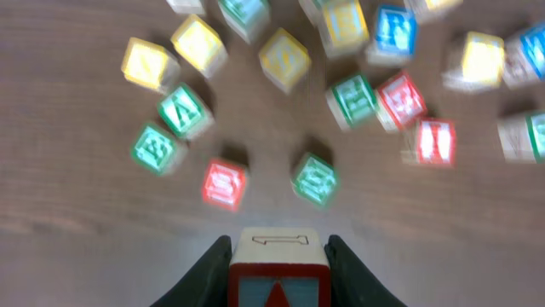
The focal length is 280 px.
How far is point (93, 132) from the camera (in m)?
0.258
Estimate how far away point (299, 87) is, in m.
0.254
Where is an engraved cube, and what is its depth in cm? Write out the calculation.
Location: (196, 39)
Endpoints: (187, 61), (214, 31)
Apparent size = sqrt((214 - 187)^2 + (61 - 31)^2) = 40 px
True size: about 3.3 cm
Depth = focal length * true size / apparent size = 280 * 3.3 / 40 = 23.1 cm
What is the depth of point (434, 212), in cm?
25.4
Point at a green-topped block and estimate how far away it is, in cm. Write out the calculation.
Location: (315, 182)
Endpoints: (296, 169), (334, 192)
Apparent size = sqrt((334 - 296)^2 + (192 - 169)^2) = 44 px
True size: about 3.5 cm
Depth = focal length * true size / apparent size = 280 * 3.5 / 44 = 22.3 cm
